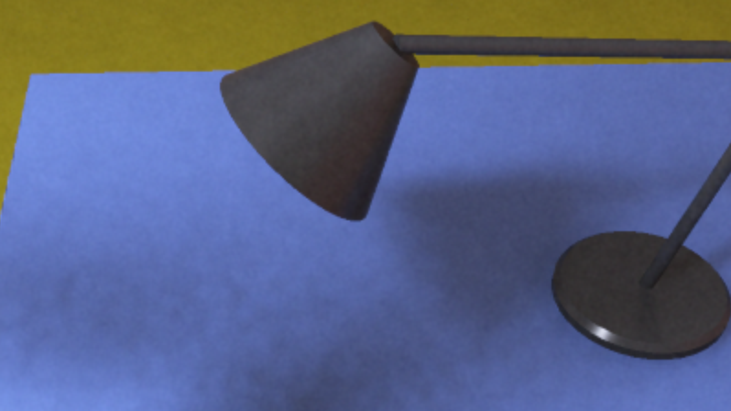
the spot at pixel [579, 338] to the spot at pixel [524, 160] dist (m): 0.22
depth order the spot at pixel [579, 338] vs the spot at pixel [218, 2] - farther: spot at pixel [218, 2]
the spot at pixel [171, 46] observed depth (m): 2.60
depth difference (the spot at pixel [136, 33] farther than the spot at pixel [52, 105]) (m): 1.52
